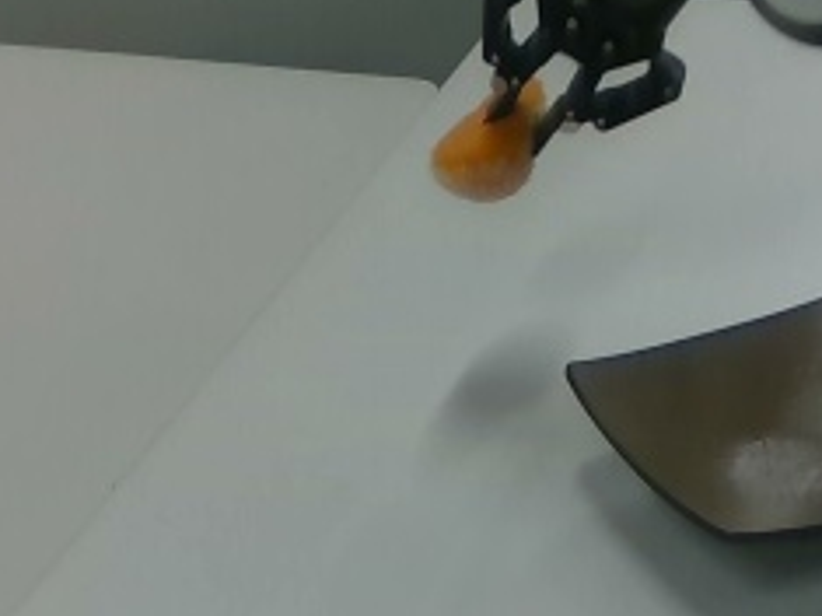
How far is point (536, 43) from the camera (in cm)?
125.4
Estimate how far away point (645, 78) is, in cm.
127.0
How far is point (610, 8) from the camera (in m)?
1.202
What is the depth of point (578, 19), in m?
1.232
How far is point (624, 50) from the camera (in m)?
1.251
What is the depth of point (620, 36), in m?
1.242
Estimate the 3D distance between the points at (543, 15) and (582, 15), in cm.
2.4
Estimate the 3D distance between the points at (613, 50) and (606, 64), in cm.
1.3
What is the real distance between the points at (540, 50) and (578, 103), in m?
0.045
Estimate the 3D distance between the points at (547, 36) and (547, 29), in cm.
0.5
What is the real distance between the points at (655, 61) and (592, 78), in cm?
3.8
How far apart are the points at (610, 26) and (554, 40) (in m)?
0.034
